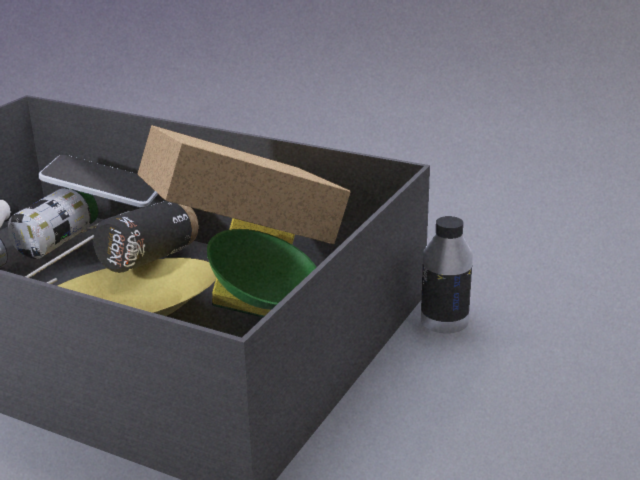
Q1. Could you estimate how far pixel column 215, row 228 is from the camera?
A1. 48.3 inches

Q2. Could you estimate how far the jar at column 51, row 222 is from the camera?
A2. 44.6 inches

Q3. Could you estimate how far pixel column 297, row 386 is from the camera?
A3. 32.9 inches

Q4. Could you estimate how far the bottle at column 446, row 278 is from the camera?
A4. 39.9 inches

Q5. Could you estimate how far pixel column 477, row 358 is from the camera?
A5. 39.4 inches

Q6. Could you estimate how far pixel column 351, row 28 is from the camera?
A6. 89.0 inches

